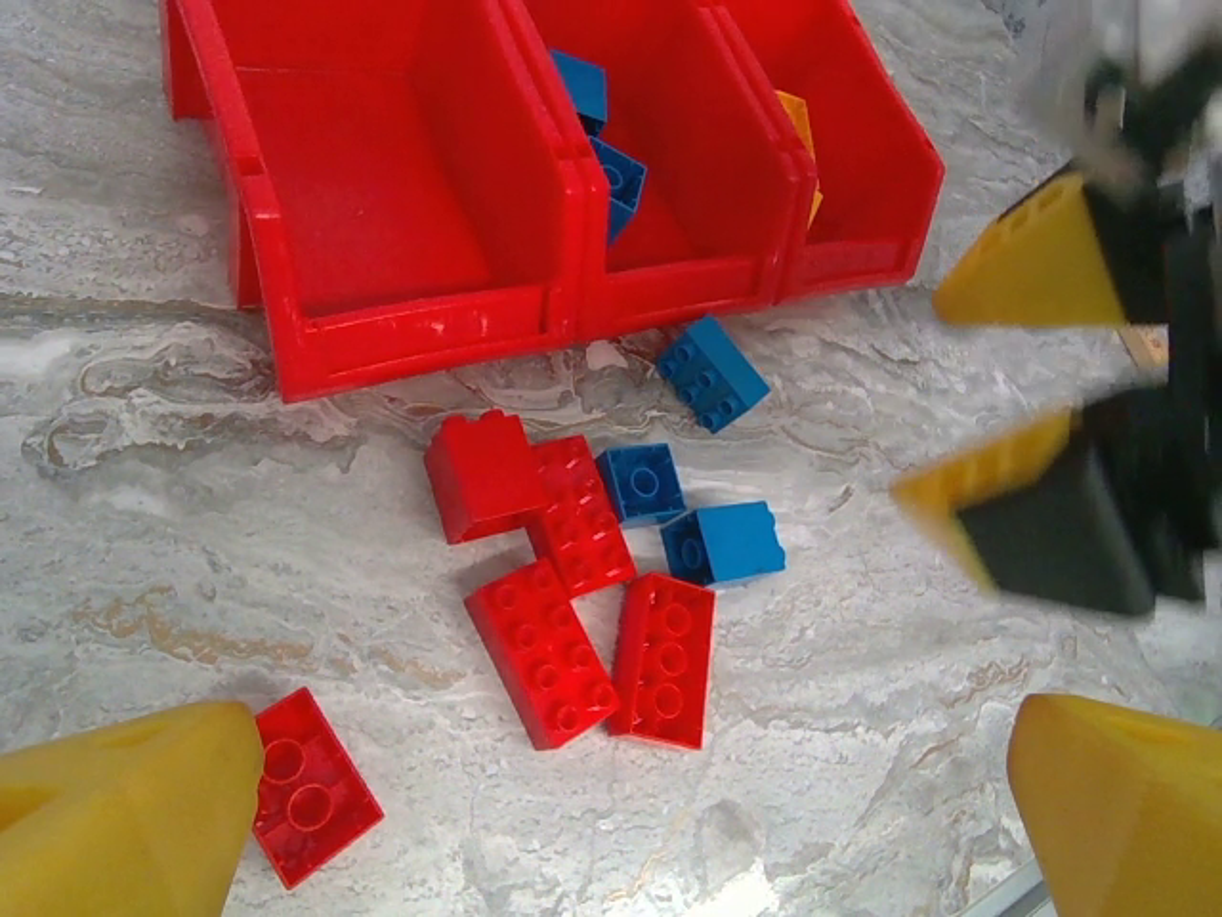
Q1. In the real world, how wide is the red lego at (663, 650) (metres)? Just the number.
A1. 0.037

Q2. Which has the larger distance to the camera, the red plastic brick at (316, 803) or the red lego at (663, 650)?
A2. red lego

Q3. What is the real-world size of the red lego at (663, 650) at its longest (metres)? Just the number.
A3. 0.063

